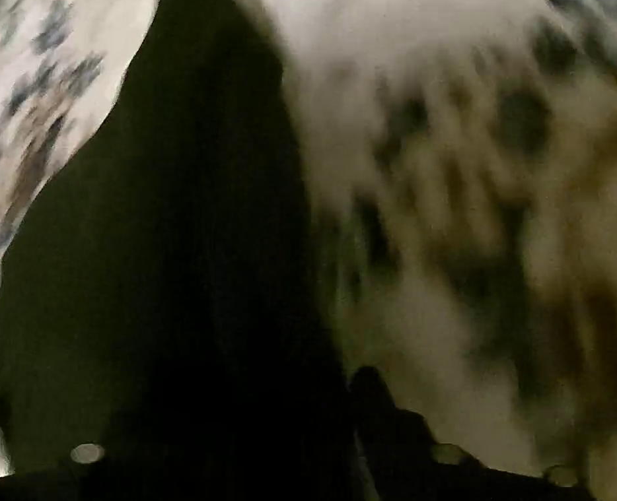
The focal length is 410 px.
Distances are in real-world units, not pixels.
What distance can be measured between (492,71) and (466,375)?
0.347 feet

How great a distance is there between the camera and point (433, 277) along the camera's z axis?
135mm

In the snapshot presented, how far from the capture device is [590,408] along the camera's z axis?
0.354ft

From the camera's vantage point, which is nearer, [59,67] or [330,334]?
[330,334]

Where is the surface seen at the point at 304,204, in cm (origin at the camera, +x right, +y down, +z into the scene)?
(-0.2, -1.7, 15.5)

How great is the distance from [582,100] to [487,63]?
0.037 m

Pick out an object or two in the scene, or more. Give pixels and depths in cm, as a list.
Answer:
- bedspread (501, 53): 12.4 cm

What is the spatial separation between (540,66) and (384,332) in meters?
0.112

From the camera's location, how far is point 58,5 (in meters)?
0.261

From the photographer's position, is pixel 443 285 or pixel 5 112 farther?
pixel 5 112

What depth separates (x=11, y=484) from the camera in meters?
0.057

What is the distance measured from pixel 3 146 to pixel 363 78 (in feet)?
1.039

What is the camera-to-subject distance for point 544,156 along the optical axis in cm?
11.9

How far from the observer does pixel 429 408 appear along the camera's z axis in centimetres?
13.2

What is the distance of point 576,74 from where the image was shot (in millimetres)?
112

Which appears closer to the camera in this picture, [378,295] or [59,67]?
[378,295]

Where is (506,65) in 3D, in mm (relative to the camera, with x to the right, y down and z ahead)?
(72, -66, 123)

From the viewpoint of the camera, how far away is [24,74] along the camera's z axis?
0.274m
